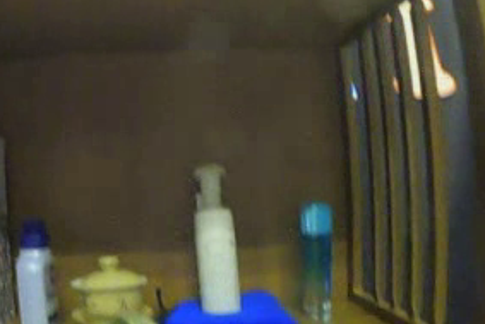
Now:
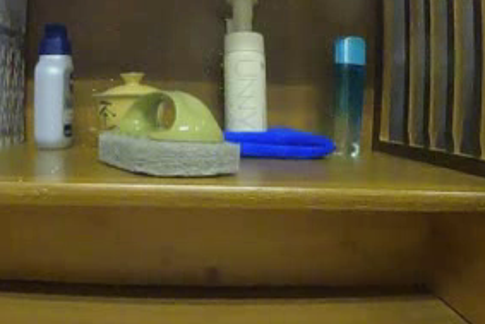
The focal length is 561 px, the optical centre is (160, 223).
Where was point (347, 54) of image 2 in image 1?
[312, 222]
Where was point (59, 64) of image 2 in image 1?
[38, 259]
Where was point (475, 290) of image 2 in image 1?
out of view
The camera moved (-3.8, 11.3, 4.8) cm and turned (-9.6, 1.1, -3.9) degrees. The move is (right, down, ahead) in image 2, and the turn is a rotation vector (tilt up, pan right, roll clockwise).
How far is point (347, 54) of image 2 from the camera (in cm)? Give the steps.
Match in image 1: (312, 222)
Lens distortion: too large to triangulate
Estimated depth ≈ 54.6 cm
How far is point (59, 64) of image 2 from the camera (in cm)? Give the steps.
Match in image 1: (38, 259)
Lens distortion: too large to triangulate
Estimated depth ≈ 52.5 cm
